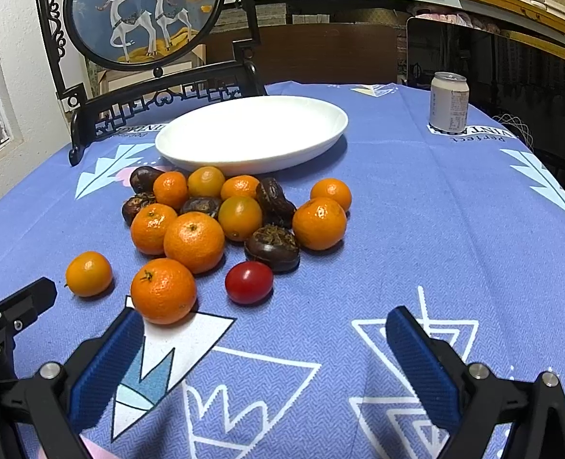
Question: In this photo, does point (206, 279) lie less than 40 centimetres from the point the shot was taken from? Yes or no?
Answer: Yes

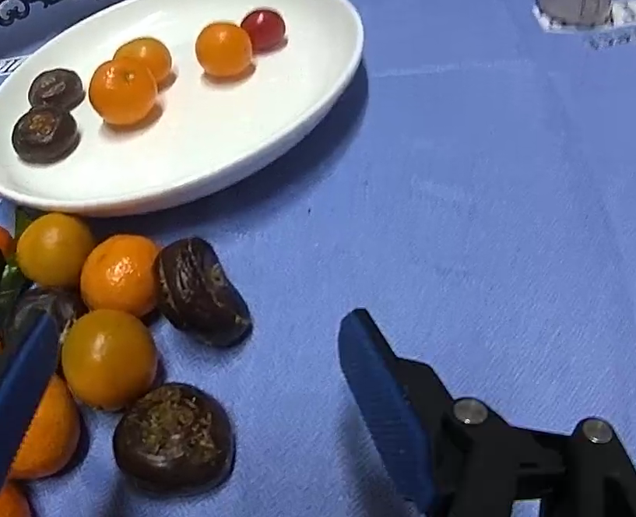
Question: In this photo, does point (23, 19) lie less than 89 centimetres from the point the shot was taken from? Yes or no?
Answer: Yes

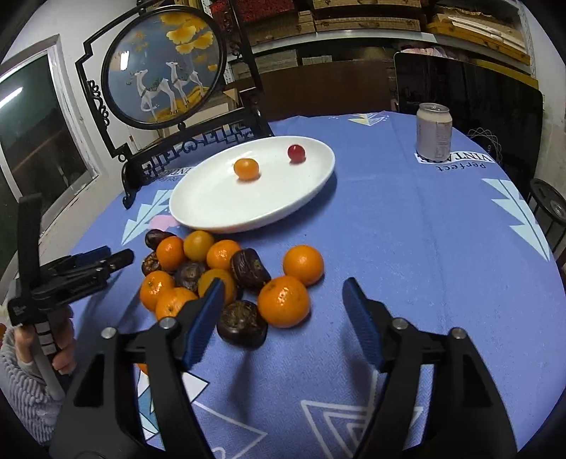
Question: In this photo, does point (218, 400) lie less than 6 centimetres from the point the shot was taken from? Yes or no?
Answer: No

